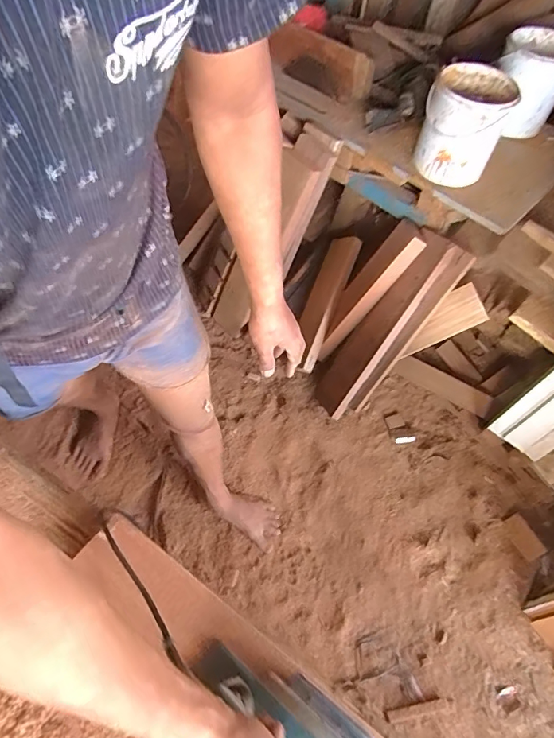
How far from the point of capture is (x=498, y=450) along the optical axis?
4.372ft

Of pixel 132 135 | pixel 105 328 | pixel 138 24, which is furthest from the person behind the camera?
pixel 105 328

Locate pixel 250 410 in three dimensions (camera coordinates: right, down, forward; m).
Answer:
(-0.081, 0.127, 1.374)

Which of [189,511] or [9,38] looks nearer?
[9,38]

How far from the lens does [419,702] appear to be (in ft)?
3.486

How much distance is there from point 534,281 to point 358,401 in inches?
22.12

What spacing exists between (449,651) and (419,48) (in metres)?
1.669

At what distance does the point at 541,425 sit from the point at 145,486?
3.598 ft

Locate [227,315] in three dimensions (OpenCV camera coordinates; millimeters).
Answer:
(-162, -175, 1480)

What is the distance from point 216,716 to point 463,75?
4.131 feet

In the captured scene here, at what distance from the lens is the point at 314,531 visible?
1.252 meters

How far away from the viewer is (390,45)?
1.342 metres

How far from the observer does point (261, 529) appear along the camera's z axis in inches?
48.65

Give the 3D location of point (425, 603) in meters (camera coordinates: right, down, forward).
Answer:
(0.383, 0.605, 1.171)

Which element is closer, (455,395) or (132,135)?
(132,135)

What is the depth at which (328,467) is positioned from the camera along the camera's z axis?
1.312 m

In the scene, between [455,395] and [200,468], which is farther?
[455,395]

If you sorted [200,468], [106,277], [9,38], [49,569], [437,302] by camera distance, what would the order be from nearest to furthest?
[9,38], [49,569], [106,277], [200,468], [437,302]

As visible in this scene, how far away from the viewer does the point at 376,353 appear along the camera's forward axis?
1.314m

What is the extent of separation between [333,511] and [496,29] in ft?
5.259

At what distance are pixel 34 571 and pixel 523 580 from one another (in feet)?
4.090

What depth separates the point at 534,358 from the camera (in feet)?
4.077

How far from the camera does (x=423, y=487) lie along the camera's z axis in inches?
51.77
